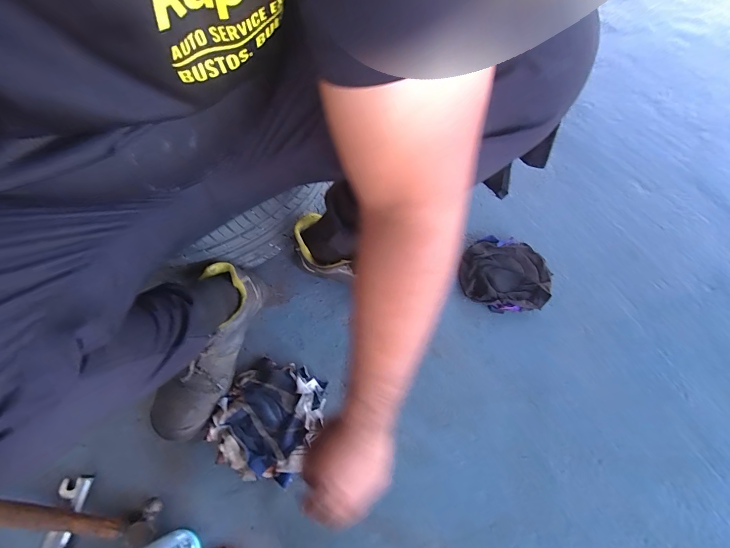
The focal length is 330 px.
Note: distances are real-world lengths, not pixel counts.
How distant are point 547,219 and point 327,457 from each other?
61.5 cm

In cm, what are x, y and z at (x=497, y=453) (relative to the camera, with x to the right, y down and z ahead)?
(20.9, 28.2, 52.5)

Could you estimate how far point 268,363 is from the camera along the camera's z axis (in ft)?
1.91

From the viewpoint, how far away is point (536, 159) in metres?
0.36

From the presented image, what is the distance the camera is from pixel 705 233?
0.71 m

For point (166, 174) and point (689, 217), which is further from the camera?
point (689, 217)

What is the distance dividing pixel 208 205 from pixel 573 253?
2.145 ft

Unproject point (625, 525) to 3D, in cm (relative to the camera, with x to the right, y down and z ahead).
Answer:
(38.4, 37.0, 49.2)

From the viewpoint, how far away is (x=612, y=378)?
0.58 meters

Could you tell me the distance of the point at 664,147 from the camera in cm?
78.1

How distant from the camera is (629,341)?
600 millimetres

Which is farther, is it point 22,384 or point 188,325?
point 188,325

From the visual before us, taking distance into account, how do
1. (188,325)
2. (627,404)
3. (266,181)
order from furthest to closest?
(627,404) → (188,325) → (266,181)

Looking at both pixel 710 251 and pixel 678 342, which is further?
pixel 710 251

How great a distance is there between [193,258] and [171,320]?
161 mm

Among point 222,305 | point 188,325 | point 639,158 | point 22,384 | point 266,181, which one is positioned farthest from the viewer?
point 639,158

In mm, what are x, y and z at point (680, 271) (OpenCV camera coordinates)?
(628, -4, 664)

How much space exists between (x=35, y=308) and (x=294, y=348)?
0.39 metres

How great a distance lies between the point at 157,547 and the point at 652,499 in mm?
709

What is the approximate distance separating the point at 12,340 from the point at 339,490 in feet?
1.01

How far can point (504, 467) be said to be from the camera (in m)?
0.52

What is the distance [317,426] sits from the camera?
21.32 inches

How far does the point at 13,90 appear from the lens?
0.487 feet
